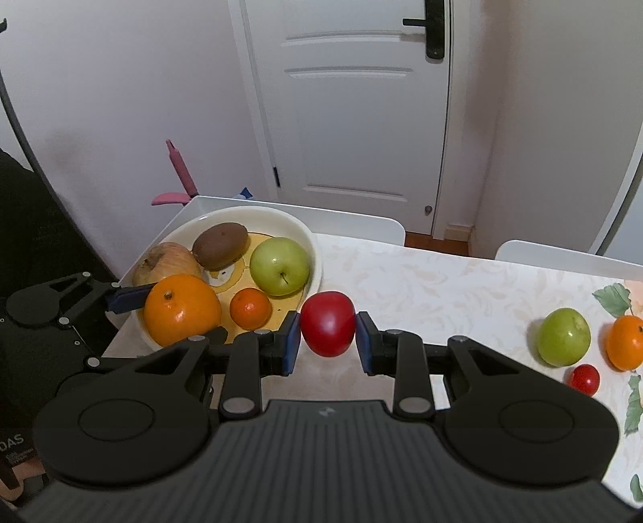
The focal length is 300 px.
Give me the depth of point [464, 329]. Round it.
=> 24 centimetres
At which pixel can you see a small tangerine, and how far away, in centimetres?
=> [250, 307], 24 centimetres
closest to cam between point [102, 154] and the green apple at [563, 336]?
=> the green apple at [563, 336]
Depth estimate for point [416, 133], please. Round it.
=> 106 centimetres
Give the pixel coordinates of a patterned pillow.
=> There isn't a patterned pillow in this view.
